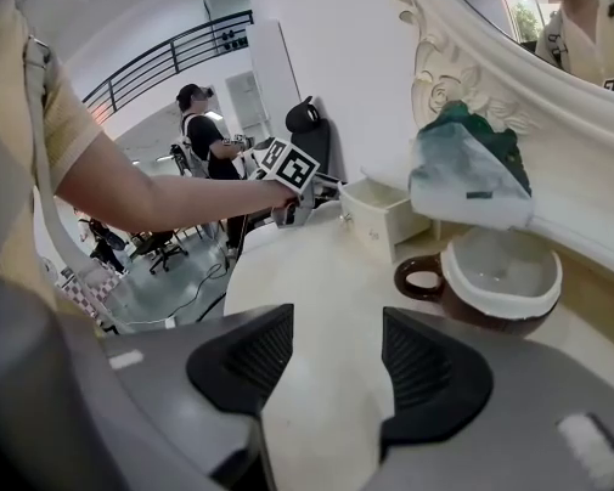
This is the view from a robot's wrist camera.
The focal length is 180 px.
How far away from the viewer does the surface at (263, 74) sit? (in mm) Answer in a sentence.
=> That's 929 mm.
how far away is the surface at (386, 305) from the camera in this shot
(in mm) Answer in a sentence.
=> It's about 176 mm away.
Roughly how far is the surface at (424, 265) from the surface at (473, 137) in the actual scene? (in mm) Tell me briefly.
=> About 99 mm apart.
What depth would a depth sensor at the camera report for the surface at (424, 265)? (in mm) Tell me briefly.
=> About 127 mm.
